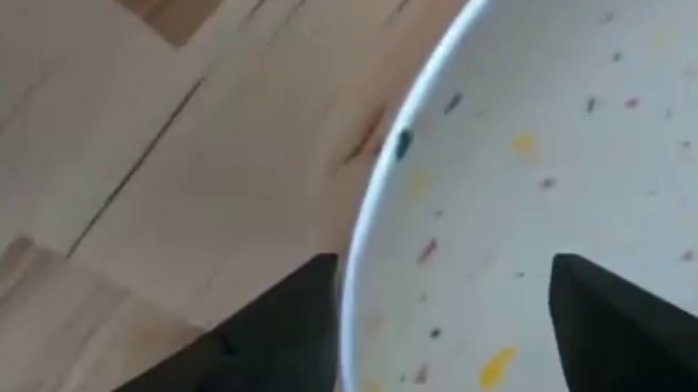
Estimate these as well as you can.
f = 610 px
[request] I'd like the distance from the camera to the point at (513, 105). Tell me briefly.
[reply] The point at (513, 105) appears at a camera distance of 11.7 cm.
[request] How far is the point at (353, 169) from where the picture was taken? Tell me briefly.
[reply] In this image, the depth of the point at (353, 169) is roughly 11.5 cm.
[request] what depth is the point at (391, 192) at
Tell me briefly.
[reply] The z-distance from the camera to the point at (391, 192) is 11.3 cm.
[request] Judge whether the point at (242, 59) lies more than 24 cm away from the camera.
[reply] no
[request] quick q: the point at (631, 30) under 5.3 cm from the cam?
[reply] no
